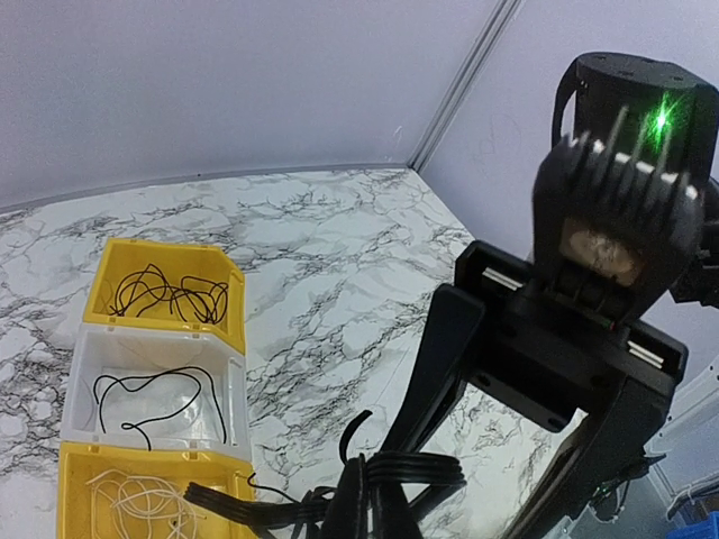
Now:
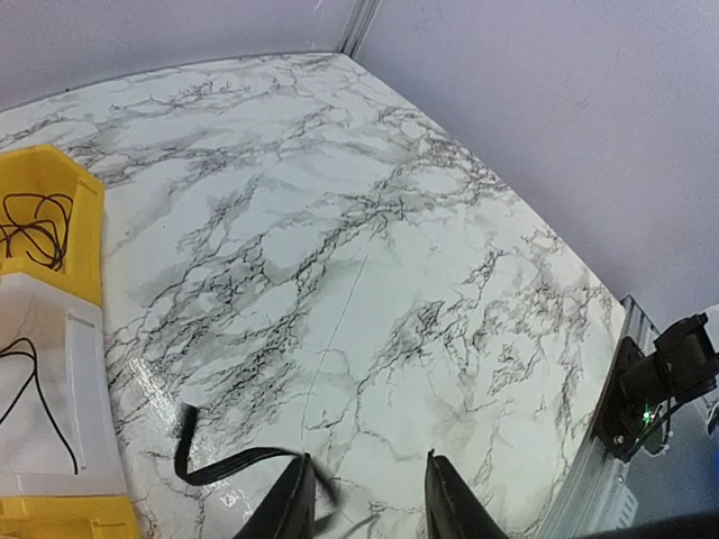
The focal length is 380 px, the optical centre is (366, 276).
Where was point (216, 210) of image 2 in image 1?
[314, 303]
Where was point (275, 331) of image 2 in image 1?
[345, 388]
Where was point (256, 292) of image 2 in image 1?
[336, 362]
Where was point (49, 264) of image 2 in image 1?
[204, 320]
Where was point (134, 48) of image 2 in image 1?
[254, 153]
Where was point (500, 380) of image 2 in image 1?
[483, 442]
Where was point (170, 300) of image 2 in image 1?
[283, 359]
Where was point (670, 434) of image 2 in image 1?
[622, 507]
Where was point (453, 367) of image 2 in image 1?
[452, 428]
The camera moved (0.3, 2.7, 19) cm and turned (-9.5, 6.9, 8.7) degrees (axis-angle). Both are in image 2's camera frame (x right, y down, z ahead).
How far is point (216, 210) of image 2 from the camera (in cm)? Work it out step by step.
In image 1: (314, 303)
Lens distortion: too large to triangulate
Depth by eye ≈ 32.8 cm
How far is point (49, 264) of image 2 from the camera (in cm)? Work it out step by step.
In image 1: (204, 320)
Lens distortion: too large to triangulate
Depth by eye ≈ 22.6 cm
